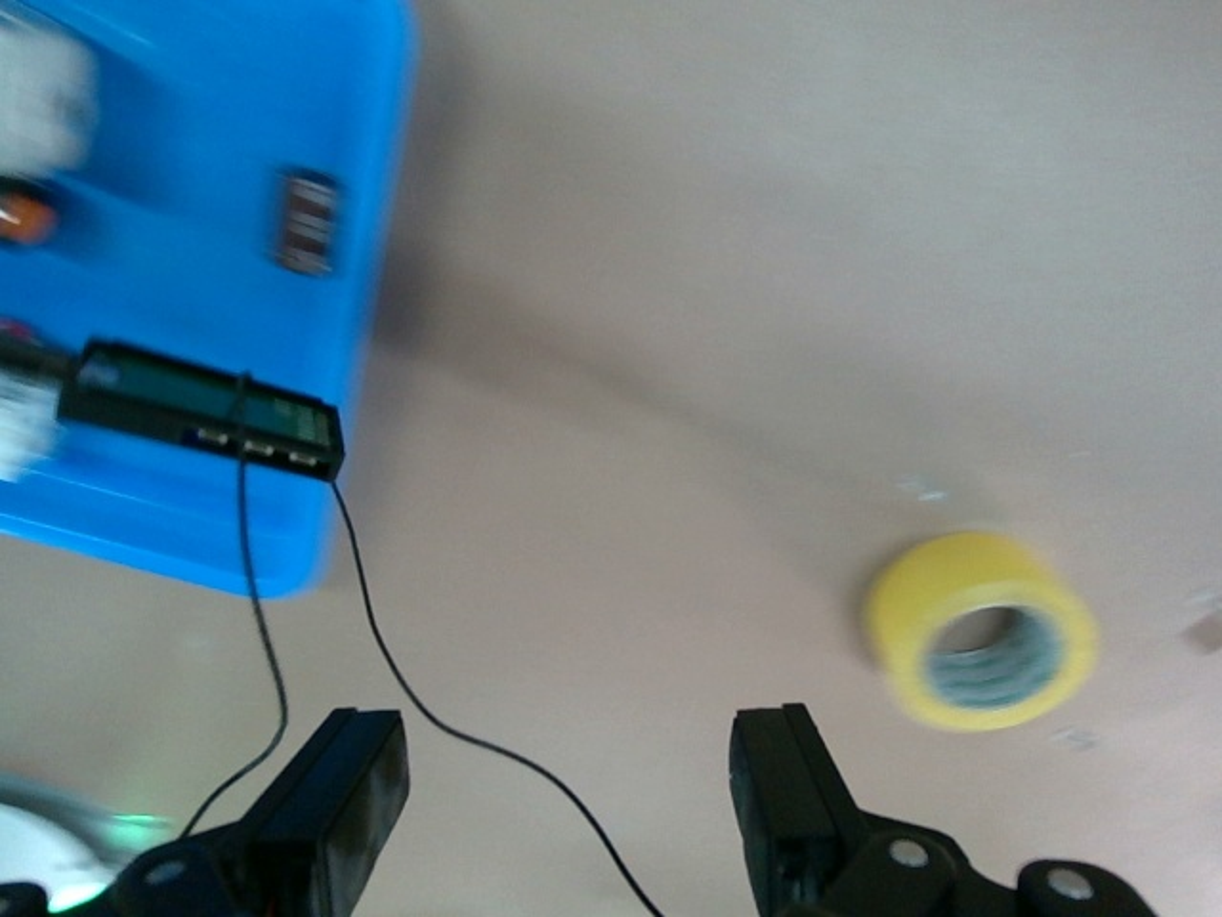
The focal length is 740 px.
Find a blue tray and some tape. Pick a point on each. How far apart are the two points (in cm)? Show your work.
Blue tray: pixel (226, 94), depth: about 33.0 cm
Tape: pixel (995, 686), depth: about 43.9 cm
Offset across the image: about 50.1 cm
Depth offset = 43.9 - 33.0 = 10.9 cm
Distance = sqrt(offset across the image^2 + depth offset^2) = sqrt(50.1^2 + 10.9^2) = 51.3 cm
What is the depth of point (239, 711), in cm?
50.4
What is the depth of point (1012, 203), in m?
0.347
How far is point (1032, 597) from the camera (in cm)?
39.6
